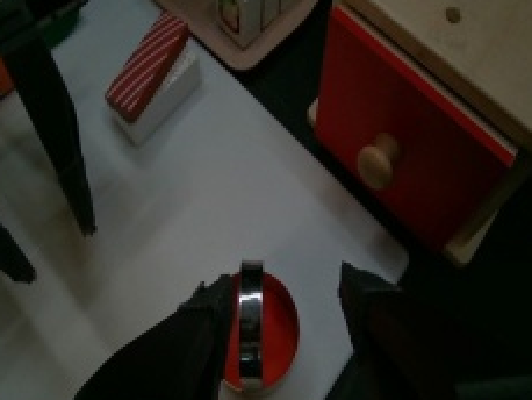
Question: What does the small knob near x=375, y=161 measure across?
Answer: about 0.9 in

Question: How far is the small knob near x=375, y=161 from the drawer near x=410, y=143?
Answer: about 0.8 in

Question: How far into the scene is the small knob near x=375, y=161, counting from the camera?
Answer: about 8.6 in

